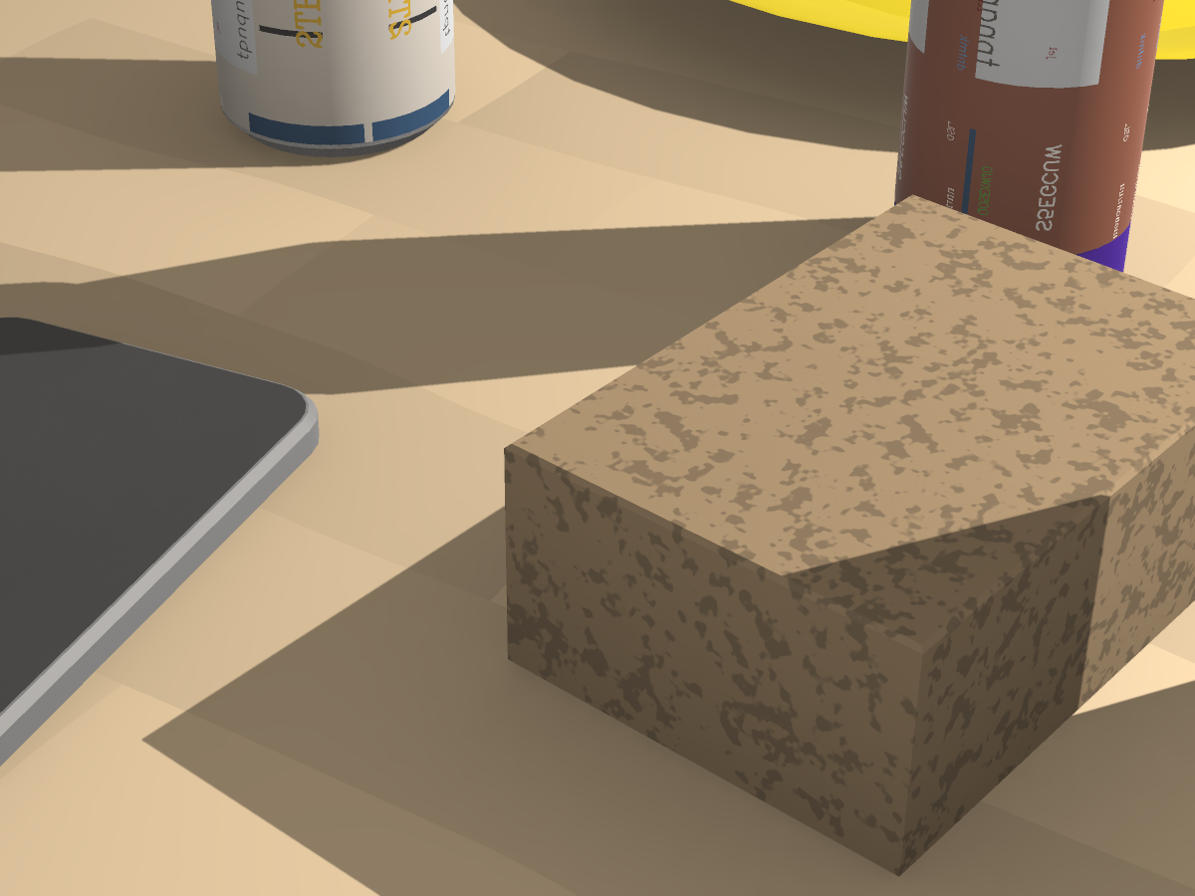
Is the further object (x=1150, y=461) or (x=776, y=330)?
(x=776, y=330)

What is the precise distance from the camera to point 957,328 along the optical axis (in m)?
0.385

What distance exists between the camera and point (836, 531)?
338 mm

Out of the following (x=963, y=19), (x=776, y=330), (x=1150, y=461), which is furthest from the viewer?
(x=963, y=19)

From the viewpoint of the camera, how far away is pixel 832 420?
36.2 centimetres

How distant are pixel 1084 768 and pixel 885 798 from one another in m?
0.042

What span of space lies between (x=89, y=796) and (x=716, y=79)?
270mm

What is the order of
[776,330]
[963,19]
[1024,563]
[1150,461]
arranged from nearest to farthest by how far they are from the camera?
[1024,563], [1150,461], [776,330], [963,19]

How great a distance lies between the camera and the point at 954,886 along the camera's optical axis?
1.111ft

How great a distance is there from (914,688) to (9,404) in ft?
0.610

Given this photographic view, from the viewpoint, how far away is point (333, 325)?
18.36 inches

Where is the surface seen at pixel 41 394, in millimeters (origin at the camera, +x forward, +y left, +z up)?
(429, 100, 10)

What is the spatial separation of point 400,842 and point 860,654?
0.073 m

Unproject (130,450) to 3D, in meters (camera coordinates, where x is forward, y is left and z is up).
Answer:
(0.415, 0.081, 0.000)

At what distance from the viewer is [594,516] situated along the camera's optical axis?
35.0cm

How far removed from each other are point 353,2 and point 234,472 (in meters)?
0.136

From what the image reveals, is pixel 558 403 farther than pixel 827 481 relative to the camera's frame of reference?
Yes

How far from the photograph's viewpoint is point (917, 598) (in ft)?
1.068

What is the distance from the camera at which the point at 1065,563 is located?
0.344m

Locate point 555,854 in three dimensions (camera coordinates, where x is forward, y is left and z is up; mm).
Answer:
(343, 6, -58)

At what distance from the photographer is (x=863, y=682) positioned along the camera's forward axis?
0.327m

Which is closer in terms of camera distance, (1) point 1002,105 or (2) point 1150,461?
(2) point 1150,461

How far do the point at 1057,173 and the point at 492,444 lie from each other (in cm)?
11.8
